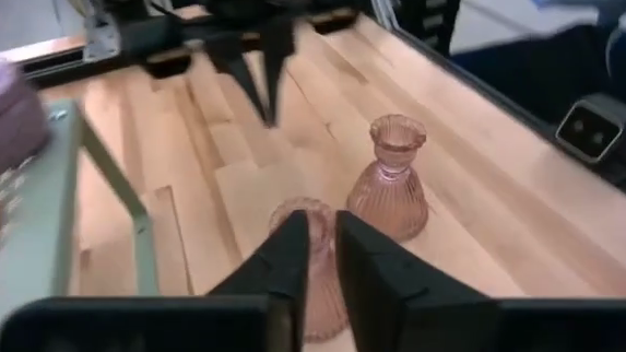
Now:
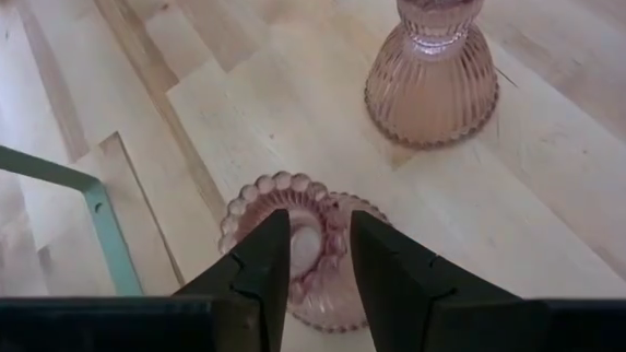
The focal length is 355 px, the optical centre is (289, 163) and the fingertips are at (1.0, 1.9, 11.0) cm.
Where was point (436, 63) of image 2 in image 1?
[390, 186]
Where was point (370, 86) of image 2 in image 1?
[350, 199]
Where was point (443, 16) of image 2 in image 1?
[396, 156]
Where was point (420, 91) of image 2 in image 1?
[380, 202]
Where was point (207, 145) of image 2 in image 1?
[234, 209]
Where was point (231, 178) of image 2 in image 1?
[247, 234]
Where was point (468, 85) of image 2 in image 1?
[408, 205]
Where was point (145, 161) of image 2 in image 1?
[186, 209]
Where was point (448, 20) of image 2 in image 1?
[399, 159]
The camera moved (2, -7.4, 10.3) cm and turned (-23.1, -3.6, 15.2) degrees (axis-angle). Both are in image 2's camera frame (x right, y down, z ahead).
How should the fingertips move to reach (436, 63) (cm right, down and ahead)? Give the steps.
In image 1: (390, 186)
Lens distortion: small
With the camera's turn undone = (390, 186) rotated by (23.1, 3.6, -15.2) degrees = (406, 4)
Shift in y = 4 − 63 = -59 px
Pixels from centre = 4 − 163 = -159 px
Depth = (focal length × move down − pixels from centre × move ahead) / shift = (355 × (-7.4) − (-159) × 10.3) / (-59) = (-2627 − (-1637.7)) / (-59) = -989.3 / (-59) = 16.8 cm
Right of the camera = (x − centre x) × depth / focal length = (436 − 289) × 16.8 / 355 = 7.0 cm
Down from the camera = (y − centre y) × depth / focal length = (63 − 163) × 16.8 / 355 = -4.7 cm
From the fingertips = (right, down, depth) − fingertips = (7.0, -4.7, 16.8) − (1.0, 1.9, 11.0) = (6.0, -6.6, 5.8) cm
Between the fingers? no
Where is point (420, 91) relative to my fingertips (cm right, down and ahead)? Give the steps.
In image 1: (380, 202)
Lens distortion: small
With the camera's turn undone = (380, 202) rotated by (23.1, 3.6, -15.2) degrees = (397, 26)
Shift in y = 26 − 91 = -65 px
Pixels from centre = 26 − 163 = -137 px
Depth = (focal length × move down − pixels from centre × move ahead) / shift = (355 × (-7.4) − (-137) × 10.3) / (-65) = (-2627 − (-1411.1)) / (-65) = -1215.9 / (-65) = 18.7 cm
Right of the camera = (x − centre x) × depth / focal length = (420 − 289) × 18.7 / 355 = 6.9 cm
Down from the camera = (y − centre y) × depth / focal length = (91 − 163) × 18.7 / 355 = -3.8 cm
From the fingertips = (right, down, depth) − fingertips = (6.9, -3.8, 18.7) − (1.0, 1.9, 11.0) = (5.9, -5.7, 7.7) cm
Between the fingers? no
